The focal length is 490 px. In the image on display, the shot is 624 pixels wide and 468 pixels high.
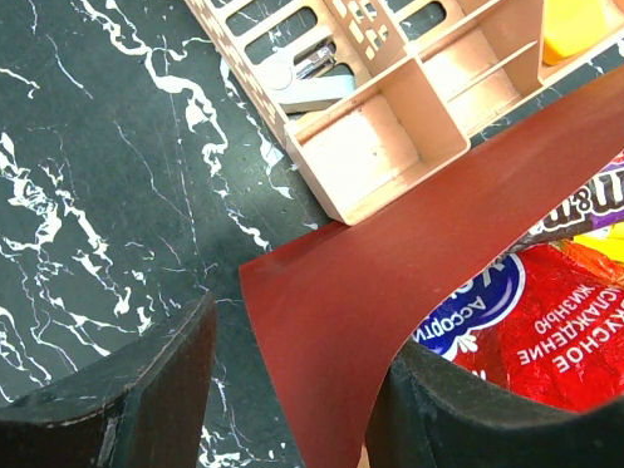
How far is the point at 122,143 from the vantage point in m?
0.354

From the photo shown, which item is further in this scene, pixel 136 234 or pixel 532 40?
pixel 136 234

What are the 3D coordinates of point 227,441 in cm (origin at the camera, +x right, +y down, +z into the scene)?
(-6.6, 16.1, 37.6)

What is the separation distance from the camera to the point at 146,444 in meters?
0.078

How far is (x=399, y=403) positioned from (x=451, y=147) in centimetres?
24.6

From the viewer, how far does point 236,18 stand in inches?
13.95

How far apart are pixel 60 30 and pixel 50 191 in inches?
4.54

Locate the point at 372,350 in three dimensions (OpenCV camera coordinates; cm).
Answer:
(1.4, 2.7, 11.6)

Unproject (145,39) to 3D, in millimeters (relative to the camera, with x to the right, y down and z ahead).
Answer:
(-120, -140, 350)

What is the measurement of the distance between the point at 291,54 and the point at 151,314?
8.36 inches

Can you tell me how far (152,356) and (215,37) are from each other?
0.287m

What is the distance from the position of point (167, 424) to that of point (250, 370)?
289 mm

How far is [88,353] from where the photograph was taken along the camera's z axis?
0.362 meters

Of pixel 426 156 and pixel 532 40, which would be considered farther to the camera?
pixel 426 156

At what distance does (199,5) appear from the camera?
314 millimetres

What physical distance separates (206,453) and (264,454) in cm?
4.5

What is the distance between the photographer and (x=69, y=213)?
354 millimetres

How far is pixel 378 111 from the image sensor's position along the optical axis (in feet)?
1.197

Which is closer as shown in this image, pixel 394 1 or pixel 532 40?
pixel 532 40

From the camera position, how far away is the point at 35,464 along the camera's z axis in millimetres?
48

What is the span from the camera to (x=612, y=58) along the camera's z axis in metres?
0.378
